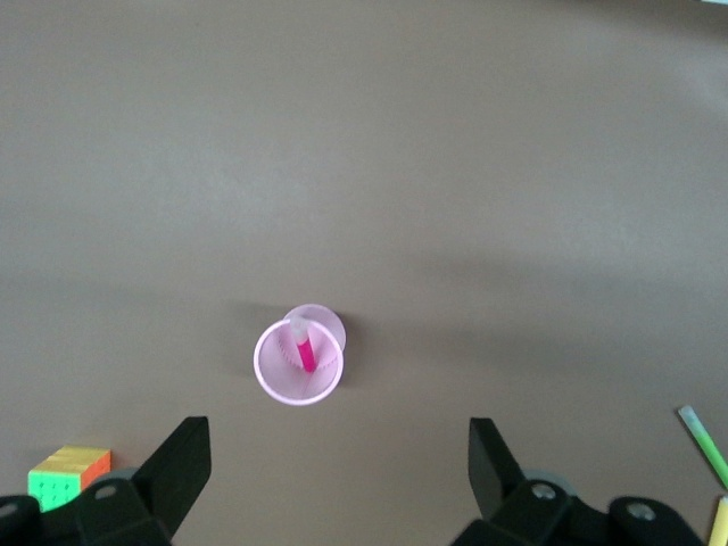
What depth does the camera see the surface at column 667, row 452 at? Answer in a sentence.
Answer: It's 54.9 cm away.
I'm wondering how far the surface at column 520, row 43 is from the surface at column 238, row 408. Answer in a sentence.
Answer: That's roughly 54.7 cm.
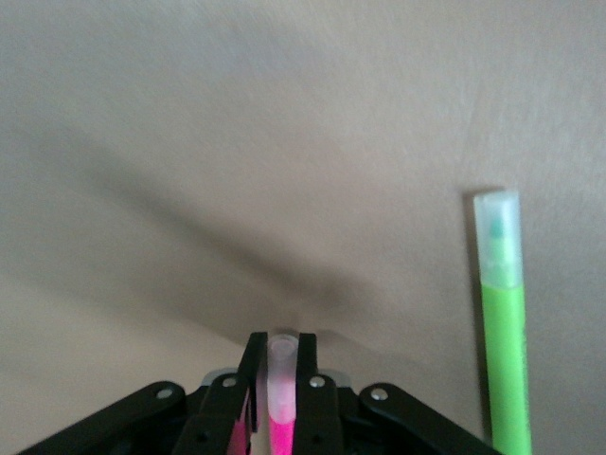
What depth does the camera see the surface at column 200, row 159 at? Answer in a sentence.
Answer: It's 15.0 cm away.
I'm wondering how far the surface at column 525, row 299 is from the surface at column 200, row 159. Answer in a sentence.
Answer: That's roughly 14.6 cm.
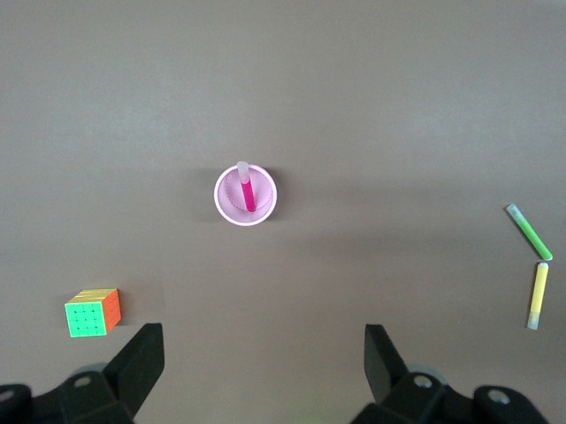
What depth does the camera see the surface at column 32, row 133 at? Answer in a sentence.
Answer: It's 55.7 cm away.
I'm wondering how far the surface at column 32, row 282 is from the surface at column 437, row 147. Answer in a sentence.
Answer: That's roughly 74.9 cm.
